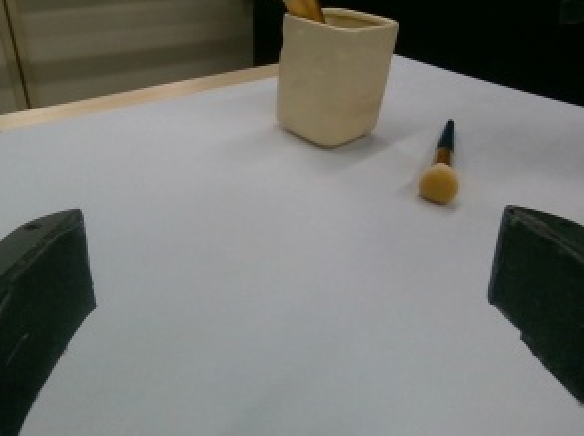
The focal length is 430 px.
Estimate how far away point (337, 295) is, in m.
0.246
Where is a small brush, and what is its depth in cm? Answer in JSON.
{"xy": [439, 180], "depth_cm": 32.4}
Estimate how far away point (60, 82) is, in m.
1.459
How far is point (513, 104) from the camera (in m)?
0.532
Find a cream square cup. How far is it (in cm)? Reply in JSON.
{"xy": [335, 52], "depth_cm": 35.2}
